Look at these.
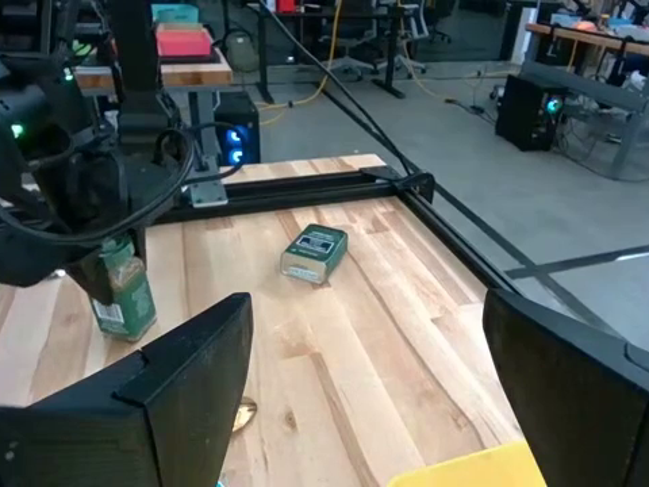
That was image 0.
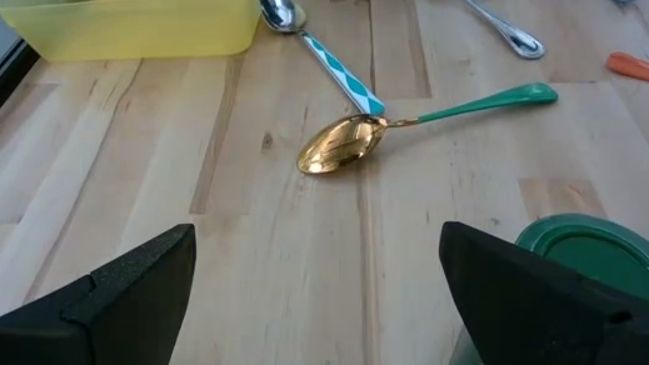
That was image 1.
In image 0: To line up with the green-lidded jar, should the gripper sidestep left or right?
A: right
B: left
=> B
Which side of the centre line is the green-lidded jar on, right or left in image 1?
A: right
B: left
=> A
